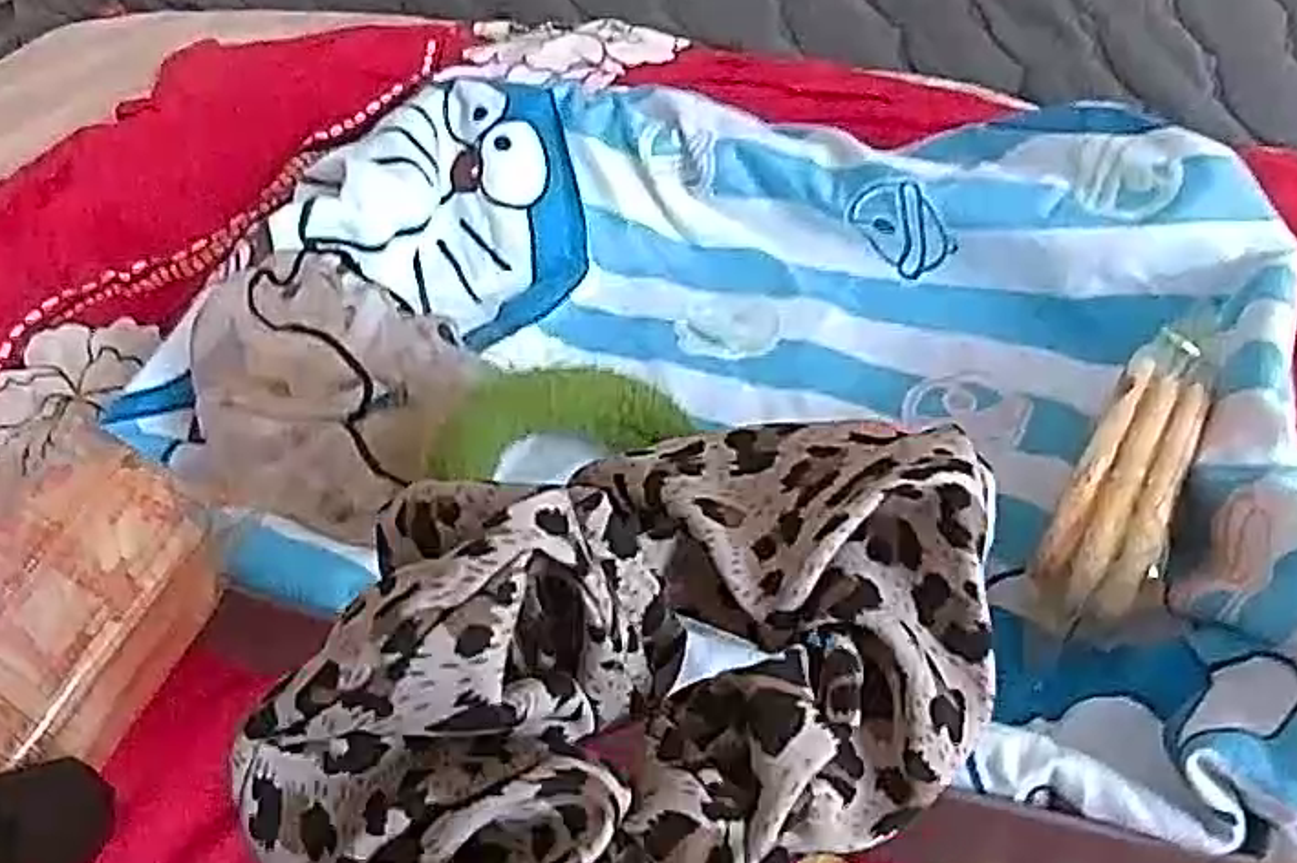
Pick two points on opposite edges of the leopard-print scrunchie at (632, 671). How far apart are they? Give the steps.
Physical size ≈ 5.3 cm
Opposite edges: (376, 581), (816, 850)
Apparent size = √((816 − 376)² + (850 − 581)²) = 516 px
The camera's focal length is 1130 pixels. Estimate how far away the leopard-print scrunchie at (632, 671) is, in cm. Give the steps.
Distance from the camera = focal length × physical size ÷ apparent size = 1130 × 5.3 ÷ 516 = 11.6 cm
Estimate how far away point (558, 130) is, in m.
0.381
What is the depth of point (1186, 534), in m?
0.237
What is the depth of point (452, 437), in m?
0.255
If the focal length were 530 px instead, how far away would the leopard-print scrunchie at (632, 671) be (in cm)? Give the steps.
Distance from the camera = focal length × physical size ÷ apparent size = 530 × 5.3 ÷ 516 = 5.4 cm
